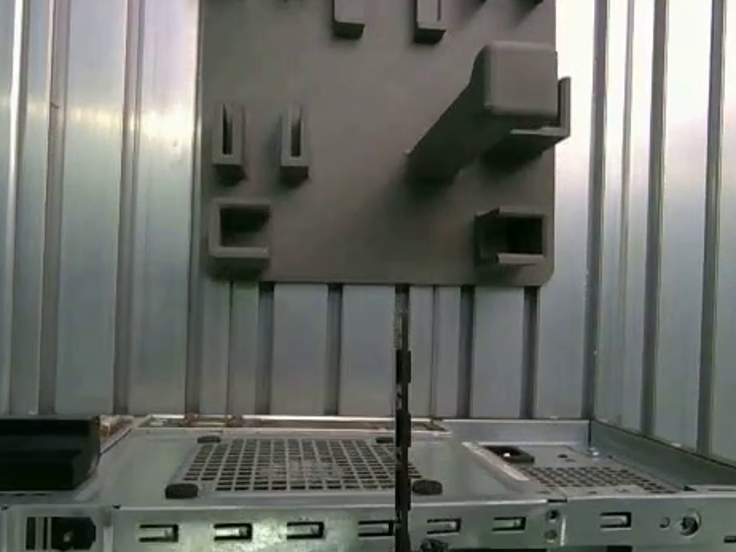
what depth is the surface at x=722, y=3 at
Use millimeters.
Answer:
415 mm
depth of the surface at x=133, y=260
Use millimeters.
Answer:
352 mm
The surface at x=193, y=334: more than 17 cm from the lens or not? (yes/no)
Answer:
Yes
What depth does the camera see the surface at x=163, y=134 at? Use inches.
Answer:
14 in
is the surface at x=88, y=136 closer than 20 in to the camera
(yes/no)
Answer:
Yes
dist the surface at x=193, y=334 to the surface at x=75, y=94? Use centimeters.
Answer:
15 cm
